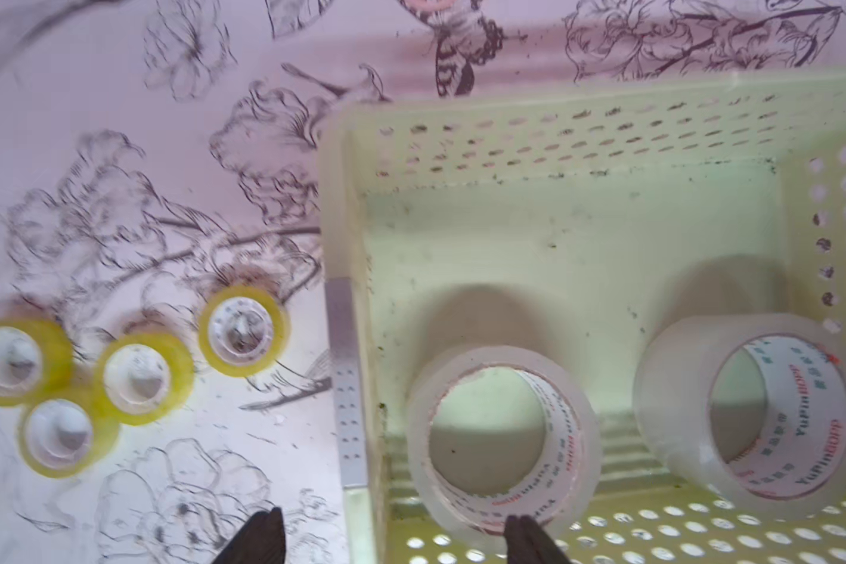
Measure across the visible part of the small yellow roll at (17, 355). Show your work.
Physical span ≈ 4.3 cm
Edge pixels: (16, 319), (19, 404)
Span in pixels = √((19 − 16)² + (404 − 319)²) = 85 px
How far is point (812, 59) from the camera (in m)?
0.256
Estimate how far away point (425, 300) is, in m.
0.241
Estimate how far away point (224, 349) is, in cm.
22.9
